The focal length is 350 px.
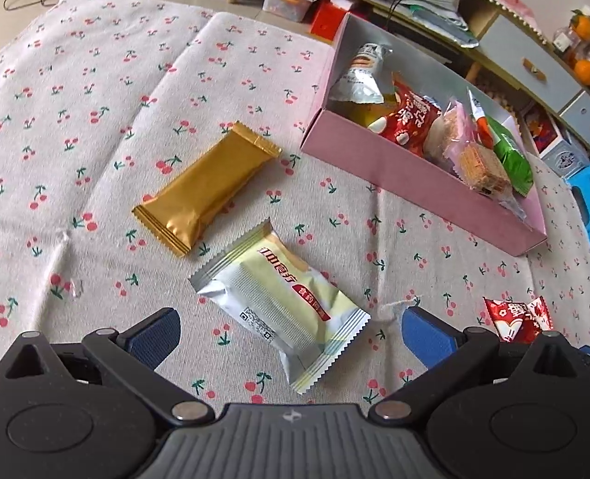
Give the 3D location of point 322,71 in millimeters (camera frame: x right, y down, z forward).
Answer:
(28, -168, 316)

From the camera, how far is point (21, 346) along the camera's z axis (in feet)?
0.229

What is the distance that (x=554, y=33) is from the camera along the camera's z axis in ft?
2.672

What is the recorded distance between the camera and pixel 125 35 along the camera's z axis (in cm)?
26.0

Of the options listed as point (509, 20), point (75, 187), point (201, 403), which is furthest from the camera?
point (509, 20)

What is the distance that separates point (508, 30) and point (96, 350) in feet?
3.981

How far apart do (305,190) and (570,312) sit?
13.45 inches

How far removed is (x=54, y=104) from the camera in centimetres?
20.3

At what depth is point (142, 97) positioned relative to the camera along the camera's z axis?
0.760 feet

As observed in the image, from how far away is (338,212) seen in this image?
240 millimetres

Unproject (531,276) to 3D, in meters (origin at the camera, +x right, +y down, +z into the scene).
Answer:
(0.244, 0.040, 0.292)

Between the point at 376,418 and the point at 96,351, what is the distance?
0.232ft

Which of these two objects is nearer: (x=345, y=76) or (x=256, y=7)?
(x=345, y=76)

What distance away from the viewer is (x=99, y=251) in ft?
0.564

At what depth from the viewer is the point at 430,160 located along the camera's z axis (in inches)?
11.34

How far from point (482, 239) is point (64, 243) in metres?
0.331

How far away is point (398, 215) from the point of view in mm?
262

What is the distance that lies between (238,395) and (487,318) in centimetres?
20.8

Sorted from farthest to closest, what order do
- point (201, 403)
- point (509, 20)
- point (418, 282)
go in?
point (509, 20)
point (418, 282)
point (201, 403)

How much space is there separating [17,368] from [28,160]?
182 mm

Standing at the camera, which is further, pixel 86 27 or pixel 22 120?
pixel 86 27

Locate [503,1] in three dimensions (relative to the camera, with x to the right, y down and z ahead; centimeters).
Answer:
(63.9, -71.4, 71.0)
